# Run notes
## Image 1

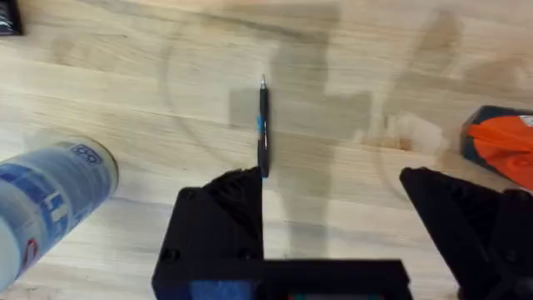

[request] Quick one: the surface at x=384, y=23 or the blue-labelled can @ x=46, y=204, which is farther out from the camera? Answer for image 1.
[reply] the surface at x=384, y=23
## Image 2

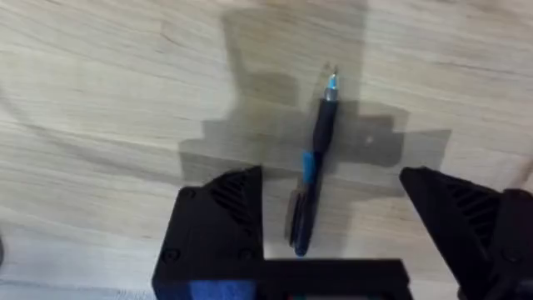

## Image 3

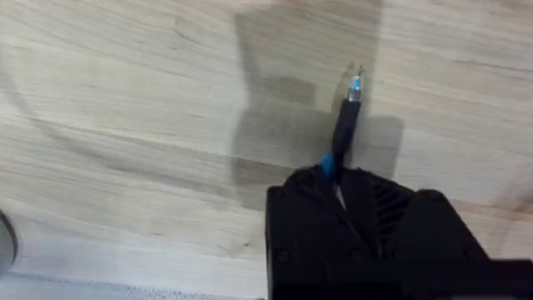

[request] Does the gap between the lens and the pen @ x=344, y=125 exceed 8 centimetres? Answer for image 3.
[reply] yes
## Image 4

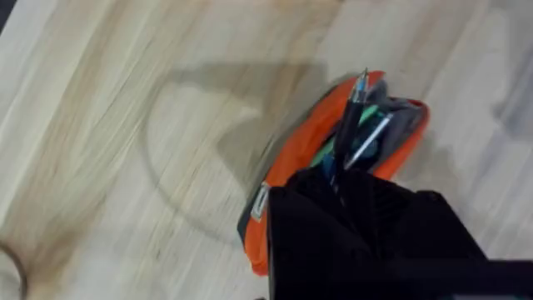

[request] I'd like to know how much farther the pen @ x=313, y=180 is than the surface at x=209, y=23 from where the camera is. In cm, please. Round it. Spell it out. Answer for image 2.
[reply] four centimetres
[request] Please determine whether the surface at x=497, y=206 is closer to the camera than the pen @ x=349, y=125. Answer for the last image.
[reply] no
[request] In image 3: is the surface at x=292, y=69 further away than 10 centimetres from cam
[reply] yes
